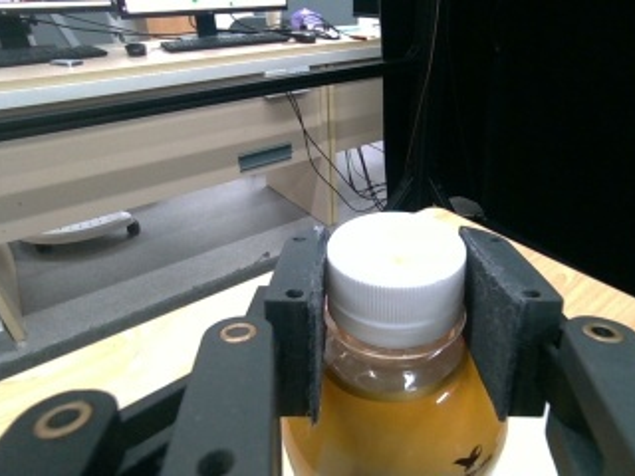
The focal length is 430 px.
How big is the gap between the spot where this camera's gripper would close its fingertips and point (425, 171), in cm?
151.3

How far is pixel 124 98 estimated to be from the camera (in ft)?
3.472

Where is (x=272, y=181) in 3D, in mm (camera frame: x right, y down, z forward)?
(-217, -280, 2151)

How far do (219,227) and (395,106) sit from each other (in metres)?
0.917

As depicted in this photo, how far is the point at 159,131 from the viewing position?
4.393 feet

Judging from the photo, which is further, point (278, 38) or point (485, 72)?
point (278, 38)

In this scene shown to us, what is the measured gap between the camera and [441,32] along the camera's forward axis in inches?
51.67

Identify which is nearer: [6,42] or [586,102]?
[586,102]

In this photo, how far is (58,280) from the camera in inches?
63.93

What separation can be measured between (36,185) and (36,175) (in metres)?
0.029

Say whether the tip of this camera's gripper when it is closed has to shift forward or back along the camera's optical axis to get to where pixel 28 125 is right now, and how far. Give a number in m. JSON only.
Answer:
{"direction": "forward", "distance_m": 0.775}

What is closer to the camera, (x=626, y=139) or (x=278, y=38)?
(x=626, y=139)

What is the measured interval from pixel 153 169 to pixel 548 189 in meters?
1.280

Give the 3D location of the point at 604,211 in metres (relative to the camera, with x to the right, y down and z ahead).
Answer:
(0.875, -0.082, 1.247)

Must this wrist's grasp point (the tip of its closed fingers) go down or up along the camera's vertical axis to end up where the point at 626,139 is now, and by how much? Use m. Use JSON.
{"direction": "up", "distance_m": 0.280}

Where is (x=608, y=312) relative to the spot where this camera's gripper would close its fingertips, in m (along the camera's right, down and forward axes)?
(0.312, 0.078, 0.352)

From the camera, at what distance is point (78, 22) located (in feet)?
5.018

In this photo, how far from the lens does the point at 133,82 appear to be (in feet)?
3.864

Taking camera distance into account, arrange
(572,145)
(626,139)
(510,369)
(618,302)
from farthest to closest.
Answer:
(572,145), (626,139), (618,302), (510,369)

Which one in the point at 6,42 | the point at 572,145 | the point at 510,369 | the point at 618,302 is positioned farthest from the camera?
the point at 6,42

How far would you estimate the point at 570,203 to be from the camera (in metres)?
1.330

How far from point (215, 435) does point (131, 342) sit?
0.473 m

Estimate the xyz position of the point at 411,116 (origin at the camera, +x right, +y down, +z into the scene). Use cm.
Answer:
(32.8, -42.3, 146.9)

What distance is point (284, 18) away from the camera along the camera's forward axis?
1728 millimetres

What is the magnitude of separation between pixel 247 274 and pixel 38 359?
0.666 metres

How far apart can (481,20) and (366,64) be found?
0.426 m

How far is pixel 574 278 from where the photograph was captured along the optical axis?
0.521 meters
